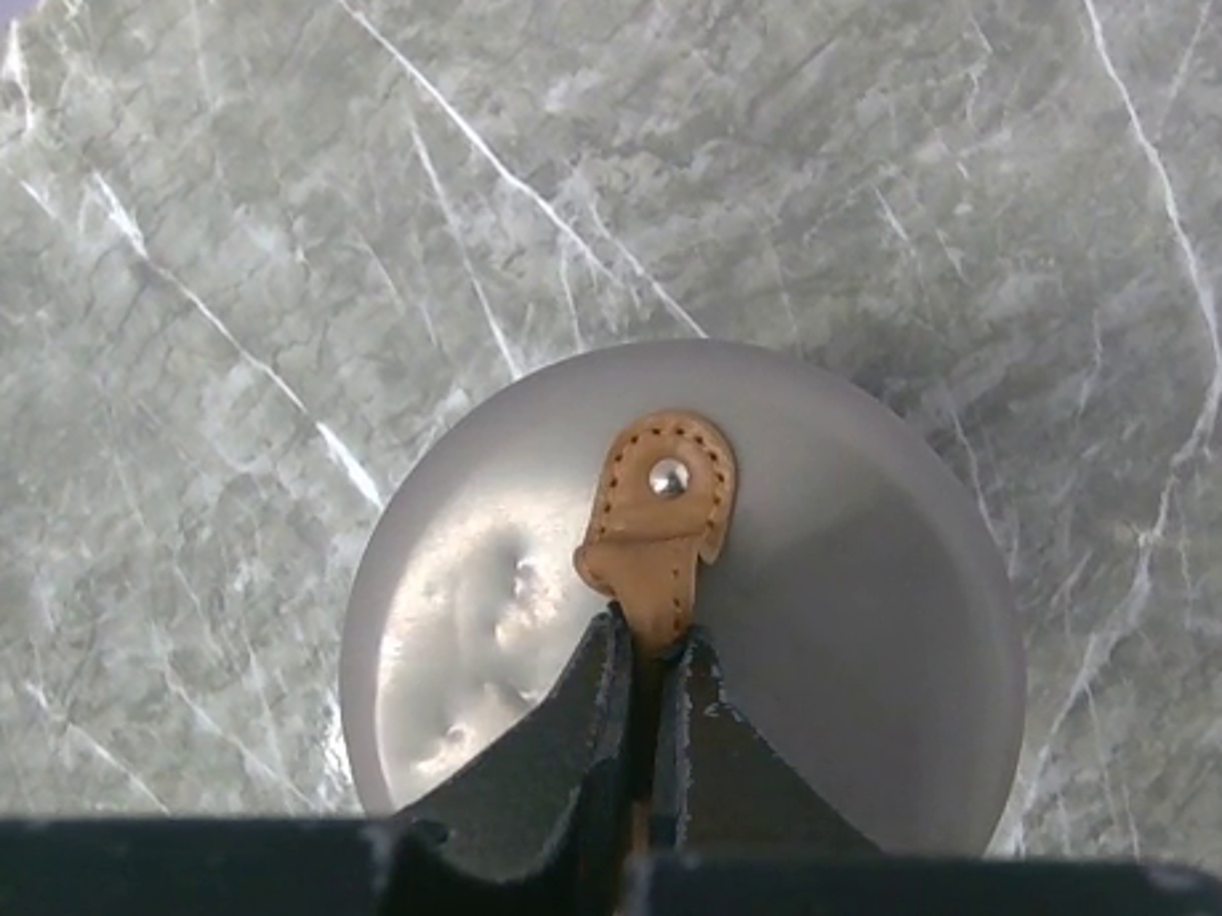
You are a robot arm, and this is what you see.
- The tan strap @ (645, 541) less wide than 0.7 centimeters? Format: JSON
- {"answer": false}
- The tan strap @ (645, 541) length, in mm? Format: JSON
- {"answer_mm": 31}
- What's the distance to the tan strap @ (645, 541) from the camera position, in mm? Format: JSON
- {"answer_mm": 146}
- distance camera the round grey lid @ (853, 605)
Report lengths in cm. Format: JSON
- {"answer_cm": 15.3}
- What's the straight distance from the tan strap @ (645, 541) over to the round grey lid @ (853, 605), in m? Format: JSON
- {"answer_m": 0.032}
